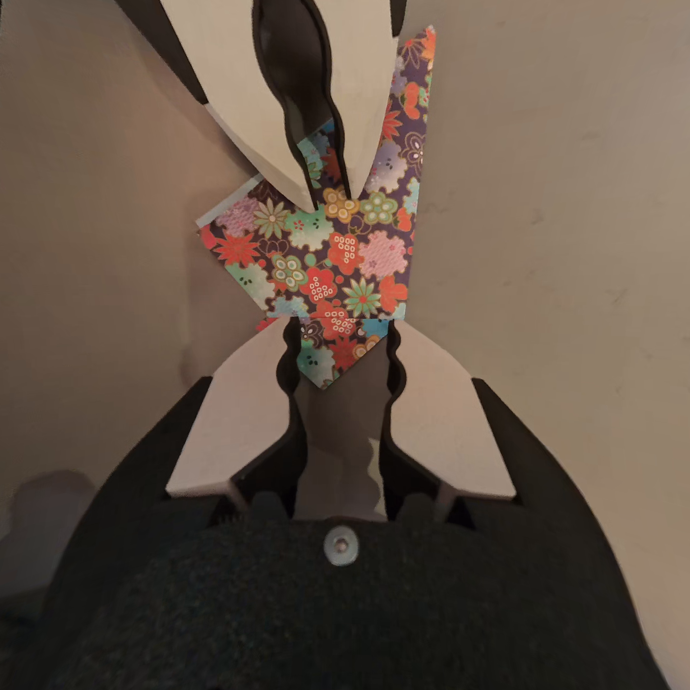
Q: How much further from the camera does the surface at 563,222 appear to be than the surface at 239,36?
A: 5.6 centimetres
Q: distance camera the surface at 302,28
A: 14.2 centimetres
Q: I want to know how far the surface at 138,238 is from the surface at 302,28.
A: 13.1 centimetres
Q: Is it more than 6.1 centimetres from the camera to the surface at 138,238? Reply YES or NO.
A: YES
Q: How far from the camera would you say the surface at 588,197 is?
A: 14.4 centimetres
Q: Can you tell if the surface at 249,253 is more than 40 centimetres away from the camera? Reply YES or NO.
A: NO
